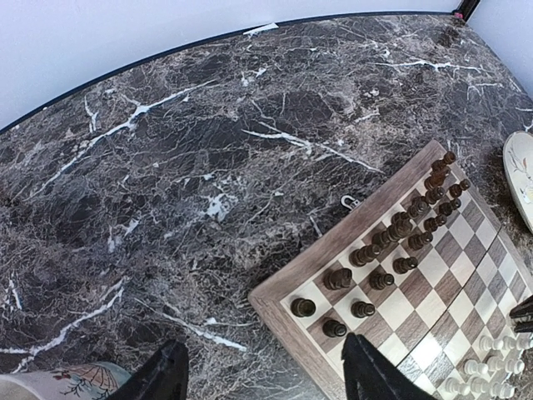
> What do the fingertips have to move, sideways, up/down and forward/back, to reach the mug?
13 cm to the left; 10 cm down; 3 cm forward
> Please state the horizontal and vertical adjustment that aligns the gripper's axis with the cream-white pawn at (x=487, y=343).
25 cm to the right; 14 cm down
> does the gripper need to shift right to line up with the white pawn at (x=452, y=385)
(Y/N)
Y
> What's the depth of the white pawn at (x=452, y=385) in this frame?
~20 cm
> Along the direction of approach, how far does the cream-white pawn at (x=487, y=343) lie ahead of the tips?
~7 cm
